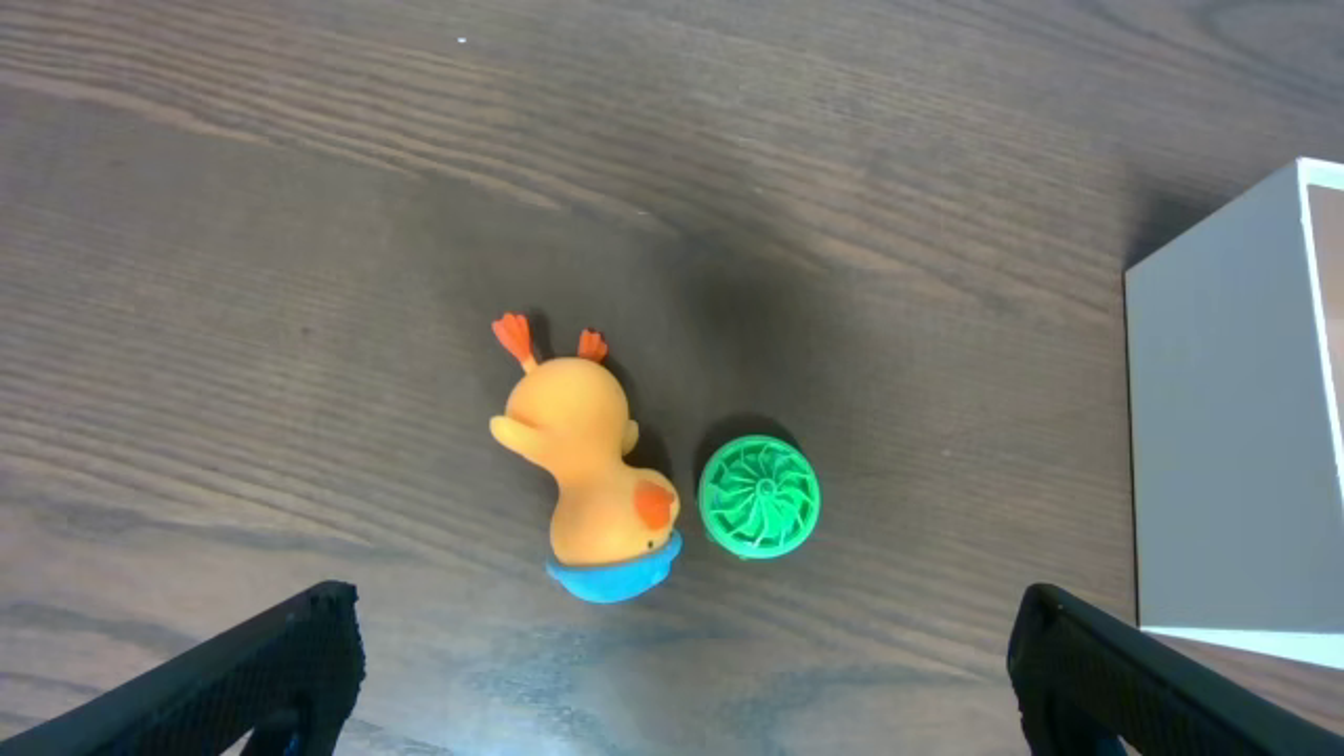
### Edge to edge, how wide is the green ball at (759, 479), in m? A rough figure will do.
0.05 m

